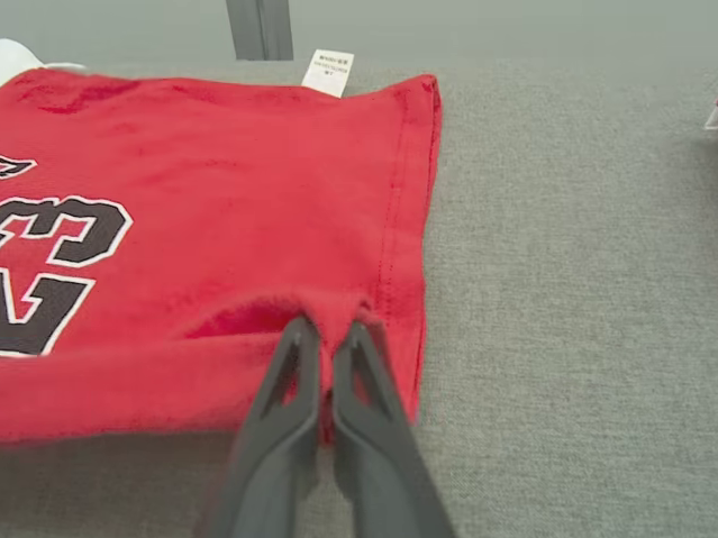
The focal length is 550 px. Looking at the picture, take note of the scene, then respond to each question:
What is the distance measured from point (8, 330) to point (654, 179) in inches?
12.05

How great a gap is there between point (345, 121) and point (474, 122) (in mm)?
75

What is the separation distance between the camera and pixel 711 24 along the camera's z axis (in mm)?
676

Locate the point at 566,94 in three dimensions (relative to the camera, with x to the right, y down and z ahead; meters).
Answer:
(0.127, -0.107, 0.358)

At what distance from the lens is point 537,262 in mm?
245

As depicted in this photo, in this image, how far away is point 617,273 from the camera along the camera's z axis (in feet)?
0.792

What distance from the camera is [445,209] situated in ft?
0.883

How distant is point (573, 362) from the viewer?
8.25 inches

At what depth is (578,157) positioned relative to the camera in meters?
0.302

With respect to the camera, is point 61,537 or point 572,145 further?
point 572,145

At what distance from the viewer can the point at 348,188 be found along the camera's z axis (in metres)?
0.272

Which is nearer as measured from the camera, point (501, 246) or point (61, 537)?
point (61, 537)

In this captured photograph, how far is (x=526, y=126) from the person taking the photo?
32.6 cm

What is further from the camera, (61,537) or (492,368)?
(492,368)

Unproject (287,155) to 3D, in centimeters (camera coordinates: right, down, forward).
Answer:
(-3.8, -6.0, 29.5)

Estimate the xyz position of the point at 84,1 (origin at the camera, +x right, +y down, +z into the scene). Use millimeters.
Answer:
(-337, -331, 664)

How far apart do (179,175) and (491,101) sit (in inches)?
7.59

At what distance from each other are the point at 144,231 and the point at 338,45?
0.522m

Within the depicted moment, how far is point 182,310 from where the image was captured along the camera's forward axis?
219 mm

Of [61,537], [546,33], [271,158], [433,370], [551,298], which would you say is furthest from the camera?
[546,33]

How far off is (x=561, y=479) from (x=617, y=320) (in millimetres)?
73

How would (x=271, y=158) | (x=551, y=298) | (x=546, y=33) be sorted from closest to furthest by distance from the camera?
(x=551, y=298) → (x=271, y=158) → (x=546, y=33)
